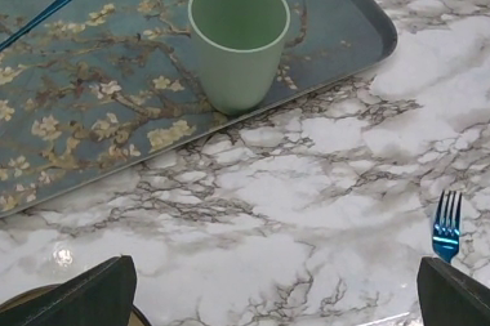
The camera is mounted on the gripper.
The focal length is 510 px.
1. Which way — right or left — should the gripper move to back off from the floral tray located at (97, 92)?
Right
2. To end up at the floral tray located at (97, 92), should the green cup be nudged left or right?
Left
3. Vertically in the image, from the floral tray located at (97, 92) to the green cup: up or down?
Up
